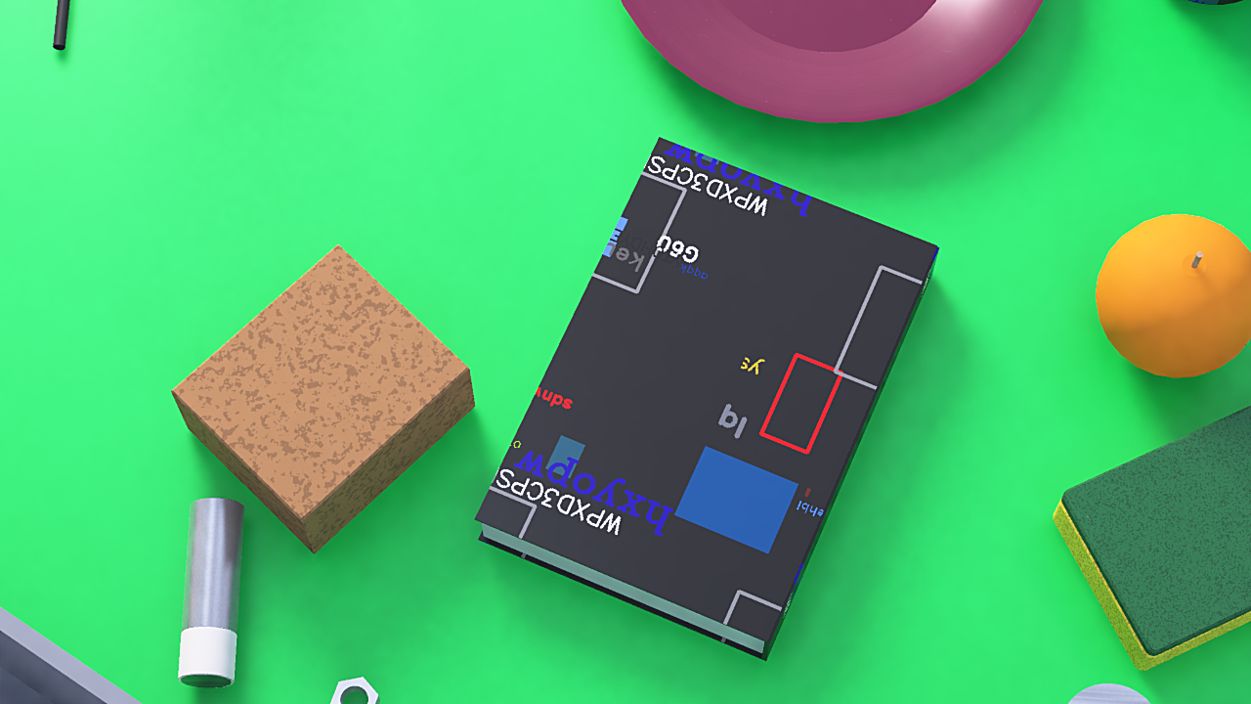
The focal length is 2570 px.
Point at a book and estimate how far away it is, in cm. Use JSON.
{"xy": [709, 397], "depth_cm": 99.8}
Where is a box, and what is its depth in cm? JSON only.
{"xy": [325, 398], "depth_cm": 98.0}
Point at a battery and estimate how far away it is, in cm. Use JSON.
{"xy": [211, 593], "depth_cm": 97.3}
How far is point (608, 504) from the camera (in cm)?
98.1
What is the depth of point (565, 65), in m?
1.082
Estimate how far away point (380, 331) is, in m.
0.990
